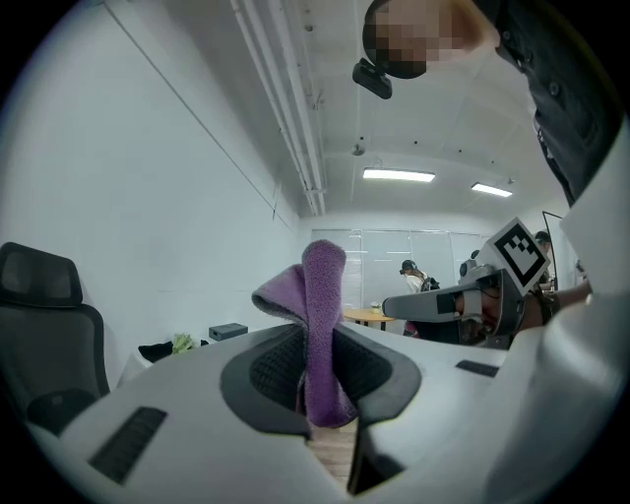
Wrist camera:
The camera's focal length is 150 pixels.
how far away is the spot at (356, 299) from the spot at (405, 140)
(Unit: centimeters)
around 315.0 centimeters

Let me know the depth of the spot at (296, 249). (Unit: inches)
around 120.3 inches

